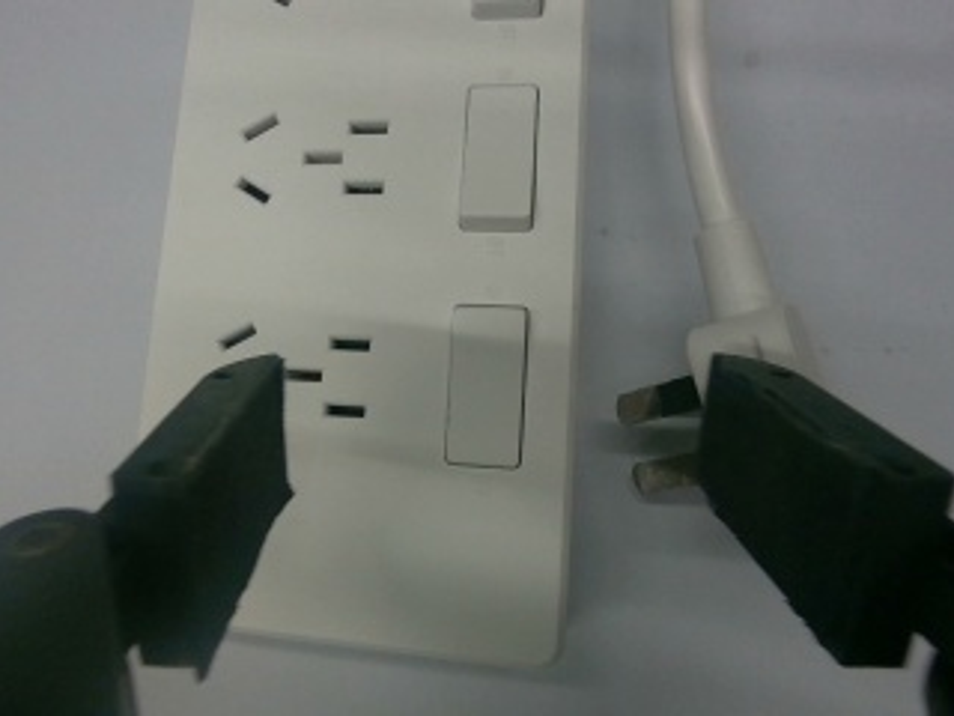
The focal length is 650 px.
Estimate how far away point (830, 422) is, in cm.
7.2
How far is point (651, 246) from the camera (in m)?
0.142
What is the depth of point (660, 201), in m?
0.143
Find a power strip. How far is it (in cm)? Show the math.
Pixel: (371, 249)
Edges: (157, 317), (574, 334)
Span in the image = sqrt((574 - 157)**2 + (334 - 317)**2) = 417 px
Actual span ~ 8.3 cm
Depth = focal length * actual span / span in the image = 650 * 8.3 / 417 = 12.9 cm
